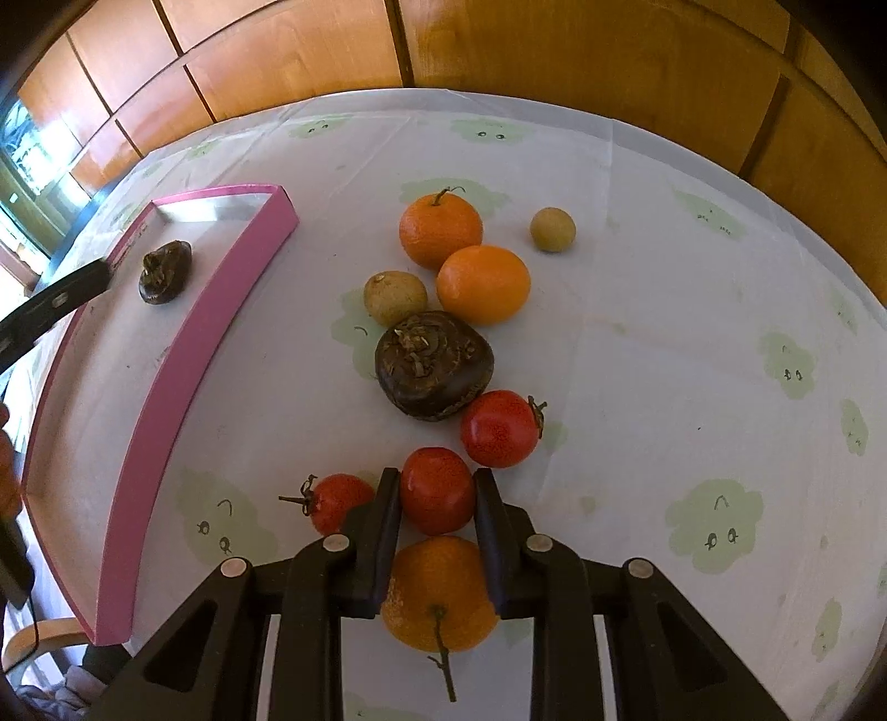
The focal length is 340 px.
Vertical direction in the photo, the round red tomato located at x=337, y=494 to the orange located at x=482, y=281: up.
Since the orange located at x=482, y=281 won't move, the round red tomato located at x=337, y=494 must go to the right in the image to meet it.
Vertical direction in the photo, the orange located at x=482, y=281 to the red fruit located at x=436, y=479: down.
